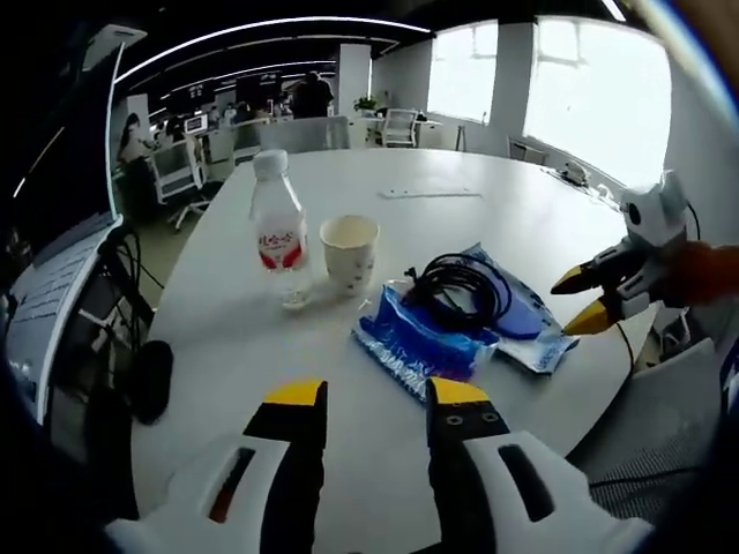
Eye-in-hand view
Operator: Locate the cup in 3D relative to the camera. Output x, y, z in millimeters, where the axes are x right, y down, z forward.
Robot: -37, -49, 302
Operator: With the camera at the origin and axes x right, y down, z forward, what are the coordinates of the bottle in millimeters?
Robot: -89, -55, 203
